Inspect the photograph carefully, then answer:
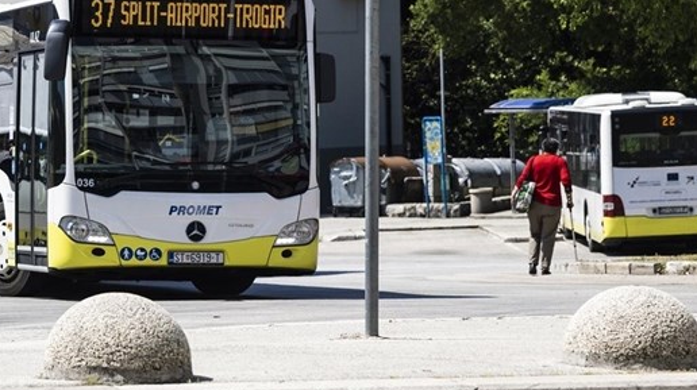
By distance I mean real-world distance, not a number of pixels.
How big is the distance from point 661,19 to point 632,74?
19281 mm

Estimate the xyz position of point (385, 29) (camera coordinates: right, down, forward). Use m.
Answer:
(1.05, -4.69, 57.67)

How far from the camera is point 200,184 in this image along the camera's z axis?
19.6 m

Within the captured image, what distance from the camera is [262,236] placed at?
784 inches

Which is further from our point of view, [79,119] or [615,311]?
[79,119]

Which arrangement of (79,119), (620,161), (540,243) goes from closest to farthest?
(79,119)
(540,243)
(620,161)

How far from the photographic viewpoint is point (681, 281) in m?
25.3

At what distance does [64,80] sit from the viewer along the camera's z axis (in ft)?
63.2

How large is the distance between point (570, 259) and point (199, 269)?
12.5 meters

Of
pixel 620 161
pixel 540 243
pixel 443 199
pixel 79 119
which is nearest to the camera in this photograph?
pixel 79 119

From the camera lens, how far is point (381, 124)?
193ft

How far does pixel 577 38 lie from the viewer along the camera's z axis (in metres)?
52.6

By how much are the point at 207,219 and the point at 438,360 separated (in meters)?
7.57

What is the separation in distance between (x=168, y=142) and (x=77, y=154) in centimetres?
87

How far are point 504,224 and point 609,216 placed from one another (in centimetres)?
1100

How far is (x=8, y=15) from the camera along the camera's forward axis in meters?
20.4

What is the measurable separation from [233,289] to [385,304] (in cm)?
243

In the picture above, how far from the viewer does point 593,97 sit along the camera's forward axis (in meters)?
34.8

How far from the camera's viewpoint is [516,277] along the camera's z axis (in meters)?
26.3

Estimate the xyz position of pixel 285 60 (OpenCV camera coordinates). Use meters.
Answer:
(-0.61, -1.32, 19.97)

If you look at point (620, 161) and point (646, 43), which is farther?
point (646, 43)

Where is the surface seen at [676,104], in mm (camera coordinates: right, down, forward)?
(5235, -1447, 32712)

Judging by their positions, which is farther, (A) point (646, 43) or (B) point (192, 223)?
(A) point (646, 43)
